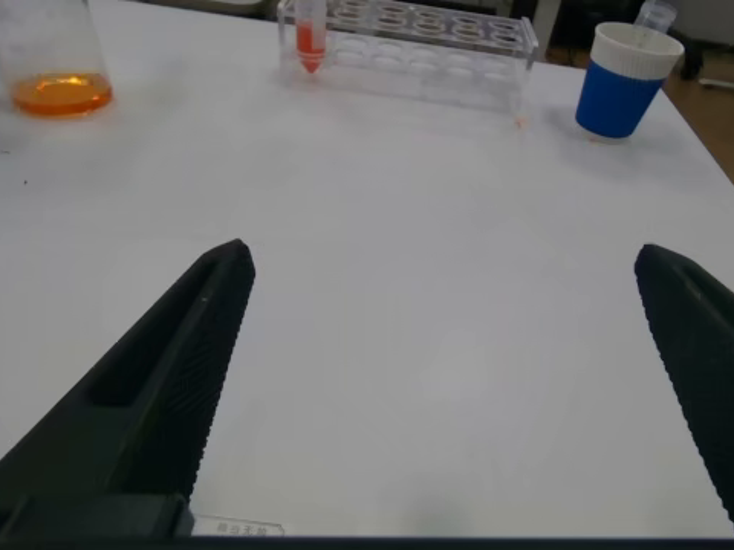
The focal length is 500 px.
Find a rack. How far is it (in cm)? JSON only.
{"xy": [427, 28], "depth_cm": 48.0}
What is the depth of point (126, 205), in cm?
33.9
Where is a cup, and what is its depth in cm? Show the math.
Pixel: (624, 77)
Endpoints: (586, 73), (659, 90)
Size in pixels = √((659 - 586)² + (90 - 73)²) = 75 px
Real size ≈ 6.6 cm
Distance = focal length · real size / size in pixels = 500 · 6.6 / 75 = 44.0 cm
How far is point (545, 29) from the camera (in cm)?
167.1
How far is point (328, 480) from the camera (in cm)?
22.3
